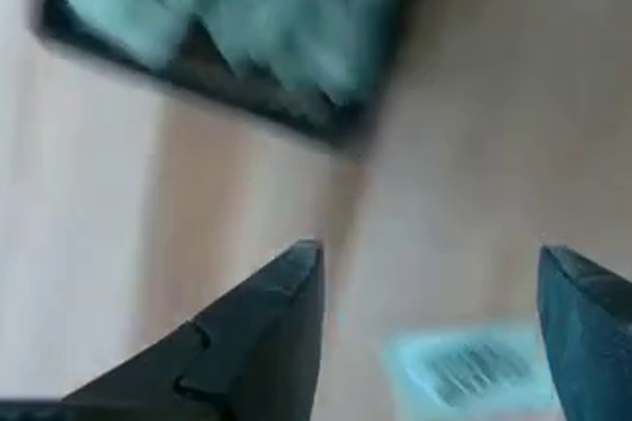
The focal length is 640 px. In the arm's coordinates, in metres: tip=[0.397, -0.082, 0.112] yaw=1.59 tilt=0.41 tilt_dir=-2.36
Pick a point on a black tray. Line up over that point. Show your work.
Black tray: pixel (200, 74)
Going straight down, the gripper lands at: (507, 207)
Error right in the image ~ -0.084 m
Error up in the image ~ 0.043 m
Image right, in the arm's axes = (cos(yaw), sin(yaw)) = (cos(1.59), sin(1.59)) = (-0.019, 1.000)
Image up, in the arm's axes = (-sin(yaw), cos(yaw)) = (-1.000, -0.019)
Move = error right * image right + error up * image up = -0.084 * (-0.019, 1.000) + 0.043 * (-1.000, -0.019) = (-0.041, -0.085) m
New position = tip + move = (0.397, -0.082) + (-0.041, -0.085) = (0.356, -0.167) m
Distance to move = sqrt((-0.041)**2 + (-0.085)**2) = 0.094 m
Lined up to begin with (within 0.02 m)? 0.094 >= 0.02, so no
